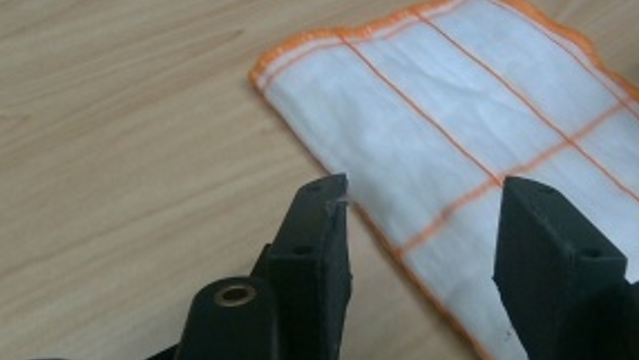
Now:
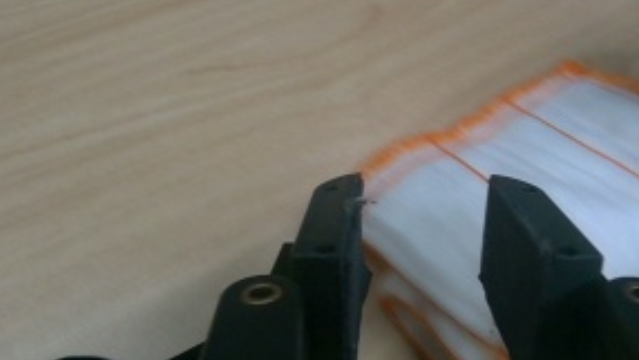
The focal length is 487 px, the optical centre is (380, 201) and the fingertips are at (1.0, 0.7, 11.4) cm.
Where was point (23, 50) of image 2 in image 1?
[94, 120]
